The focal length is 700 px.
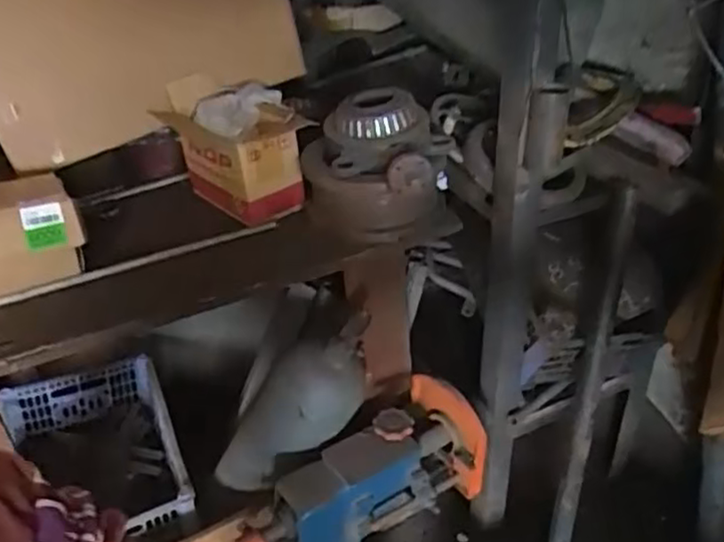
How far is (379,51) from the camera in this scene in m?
1.675

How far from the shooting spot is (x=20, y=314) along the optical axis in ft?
3.157

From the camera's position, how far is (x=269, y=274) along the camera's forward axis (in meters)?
0.933

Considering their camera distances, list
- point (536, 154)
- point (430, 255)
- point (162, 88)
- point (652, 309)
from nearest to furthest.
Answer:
1. point (536, 154)
2. point (162, 88)
3. point (652, 309)
4. point (430, 255)

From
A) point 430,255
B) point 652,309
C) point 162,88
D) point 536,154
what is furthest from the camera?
point 430,255

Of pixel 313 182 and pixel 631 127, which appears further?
pixel 631 127

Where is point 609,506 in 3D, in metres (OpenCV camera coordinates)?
(0.638, 0.609, 1.807)

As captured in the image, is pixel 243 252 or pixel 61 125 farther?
pixel 61 125

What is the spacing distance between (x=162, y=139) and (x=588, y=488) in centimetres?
137.8

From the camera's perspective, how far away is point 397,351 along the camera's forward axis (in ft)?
4.050

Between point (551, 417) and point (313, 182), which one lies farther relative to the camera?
point (551, 417)

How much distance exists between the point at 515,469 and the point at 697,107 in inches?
29.67

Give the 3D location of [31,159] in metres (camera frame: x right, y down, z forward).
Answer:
(-0.542, -0.183, 1.151)

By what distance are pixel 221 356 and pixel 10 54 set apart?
32.39 inches

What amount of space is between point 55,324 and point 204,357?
2.371ft

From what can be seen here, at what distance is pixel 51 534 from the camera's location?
267 mm

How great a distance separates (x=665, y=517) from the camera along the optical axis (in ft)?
5.637

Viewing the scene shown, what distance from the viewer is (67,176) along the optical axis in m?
1.136

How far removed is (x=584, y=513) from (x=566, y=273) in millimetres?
806

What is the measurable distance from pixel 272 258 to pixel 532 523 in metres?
0.807

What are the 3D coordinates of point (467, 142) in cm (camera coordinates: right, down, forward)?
(18.5, -22.6, 123.1)

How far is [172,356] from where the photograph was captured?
1.685 metres

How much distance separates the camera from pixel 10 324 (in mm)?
958
